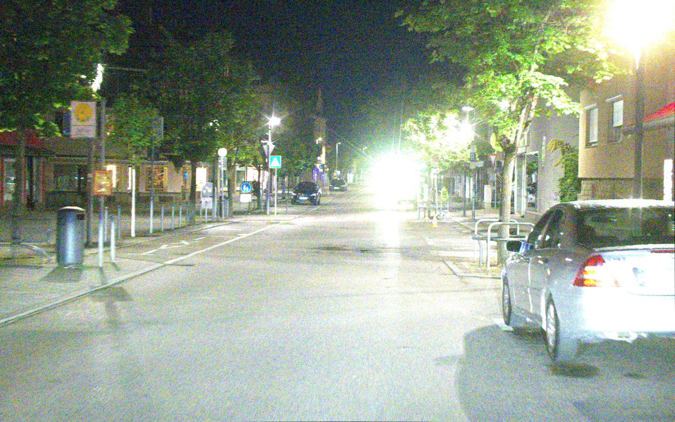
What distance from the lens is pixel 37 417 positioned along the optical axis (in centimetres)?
788

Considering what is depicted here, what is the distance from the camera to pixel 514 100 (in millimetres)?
23702

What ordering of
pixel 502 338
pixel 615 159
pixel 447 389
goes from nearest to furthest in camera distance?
1. pixel 447 389
2. pixel 502 338
3. pixel 615 159

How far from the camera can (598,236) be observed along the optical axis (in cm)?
994

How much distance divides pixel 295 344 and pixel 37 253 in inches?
550

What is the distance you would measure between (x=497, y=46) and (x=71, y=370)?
13.6 m

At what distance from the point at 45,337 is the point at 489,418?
5.69 m

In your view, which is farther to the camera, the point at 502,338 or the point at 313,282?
the point at 313,282

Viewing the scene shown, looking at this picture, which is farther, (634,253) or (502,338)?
(502,338)

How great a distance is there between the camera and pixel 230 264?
2312cm

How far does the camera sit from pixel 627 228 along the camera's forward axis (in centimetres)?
1003

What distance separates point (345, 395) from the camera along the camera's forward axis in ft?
28.7

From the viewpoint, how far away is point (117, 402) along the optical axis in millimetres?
8465

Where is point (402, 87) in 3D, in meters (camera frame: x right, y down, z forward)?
(4.13, -7.27, 73.96)

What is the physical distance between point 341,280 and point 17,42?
8.12 meters

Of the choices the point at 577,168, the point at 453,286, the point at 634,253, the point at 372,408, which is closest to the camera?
the point at 372,408

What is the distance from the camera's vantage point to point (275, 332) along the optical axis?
12514 mm

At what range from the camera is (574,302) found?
1028 centimetres

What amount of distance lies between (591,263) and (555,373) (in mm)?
966

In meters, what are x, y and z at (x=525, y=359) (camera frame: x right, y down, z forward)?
(1.72, 1.37, 10.85)

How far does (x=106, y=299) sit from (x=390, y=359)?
6439mm

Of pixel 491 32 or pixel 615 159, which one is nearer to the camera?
pixel 491 32

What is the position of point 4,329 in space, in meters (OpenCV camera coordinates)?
(-3.47, 1.28, 12.65)
